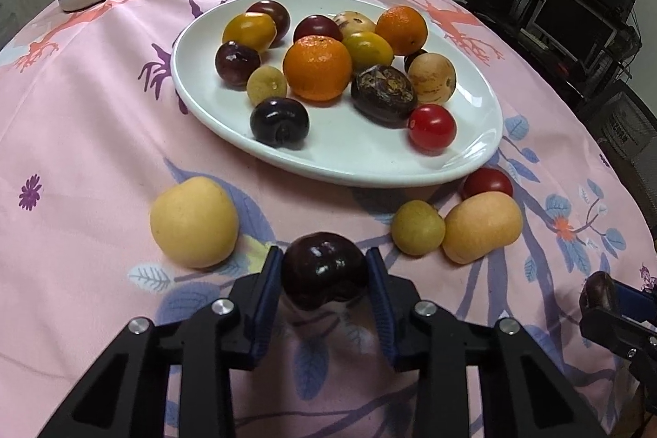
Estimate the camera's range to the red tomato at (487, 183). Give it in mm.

148 mm

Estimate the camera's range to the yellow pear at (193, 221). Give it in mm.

102 mm

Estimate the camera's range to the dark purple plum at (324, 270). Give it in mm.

104 mm

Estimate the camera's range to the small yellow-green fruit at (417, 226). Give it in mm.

128 mm

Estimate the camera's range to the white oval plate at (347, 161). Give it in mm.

161 mm

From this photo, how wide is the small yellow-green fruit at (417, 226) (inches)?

1.0 in

